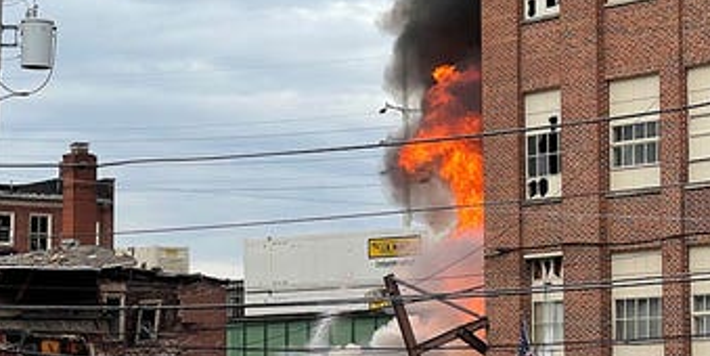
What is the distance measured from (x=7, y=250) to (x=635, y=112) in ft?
147

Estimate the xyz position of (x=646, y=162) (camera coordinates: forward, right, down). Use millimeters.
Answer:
(33418, 5144, -279)

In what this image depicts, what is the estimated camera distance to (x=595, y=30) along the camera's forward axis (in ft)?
111

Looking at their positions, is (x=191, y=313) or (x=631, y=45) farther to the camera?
(x=191, y=313)

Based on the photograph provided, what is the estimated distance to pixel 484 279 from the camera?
35.7 m

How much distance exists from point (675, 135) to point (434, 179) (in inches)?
469

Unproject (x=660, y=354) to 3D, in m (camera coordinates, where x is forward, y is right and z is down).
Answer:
(32.93, 5.34, 3.09)

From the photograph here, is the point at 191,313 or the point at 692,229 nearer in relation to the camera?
the point at 692,229

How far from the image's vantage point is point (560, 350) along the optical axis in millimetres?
34435

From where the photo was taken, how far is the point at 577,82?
34.3 meters

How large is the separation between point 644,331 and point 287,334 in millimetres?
22538

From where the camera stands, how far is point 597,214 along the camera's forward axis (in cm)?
3369

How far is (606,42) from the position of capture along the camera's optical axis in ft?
112

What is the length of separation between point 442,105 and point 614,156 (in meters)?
9.96

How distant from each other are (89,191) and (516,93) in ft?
111

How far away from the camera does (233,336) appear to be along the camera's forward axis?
2305 inches

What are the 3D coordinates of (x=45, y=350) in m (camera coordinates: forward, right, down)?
(55.96, -9.13, 5.09)

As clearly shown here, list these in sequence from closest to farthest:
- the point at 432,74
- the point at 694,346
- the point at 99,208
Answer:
1. the point at 694,346
2. the point at 432,74
3. the point at 99,208

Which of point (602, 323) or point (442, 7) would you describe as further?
point (442, 7)

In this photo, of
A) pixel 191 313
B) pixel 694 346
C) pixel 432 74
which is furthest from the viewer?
pixel 191 313

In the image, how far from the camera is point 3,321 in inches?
2250

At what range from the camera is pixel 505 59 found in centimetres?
3563

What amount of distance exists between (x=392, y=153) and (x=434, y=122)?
367 centimetres
